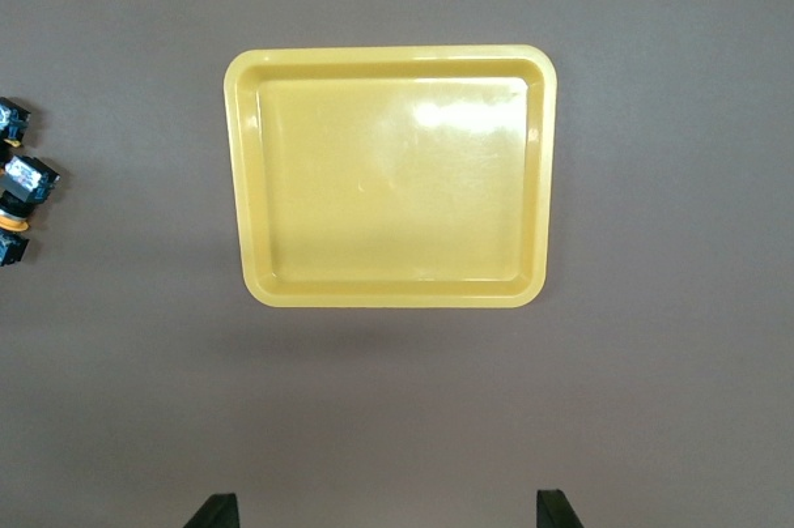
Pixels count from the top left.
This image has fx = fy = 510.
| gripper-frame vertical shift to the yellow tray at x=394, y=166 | up: 17.5 centimetres |
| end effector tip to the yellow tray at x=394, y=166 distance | 44.3 centimetres |
